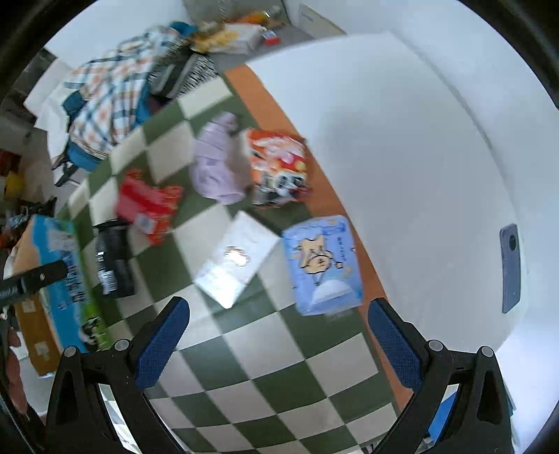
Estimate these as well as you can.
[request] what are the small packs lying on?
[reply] They're on a green and white checkered surface.
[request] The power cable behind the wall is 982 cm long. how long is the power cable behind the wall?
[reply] The power cable behind the wall is 982 cm long.
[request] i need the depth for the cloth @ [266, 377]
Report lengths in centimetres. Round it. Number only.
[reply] 23
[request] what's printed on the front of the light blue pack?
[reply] a cartoon bear-like animal
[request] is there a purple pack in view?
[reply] yes, a light purple one
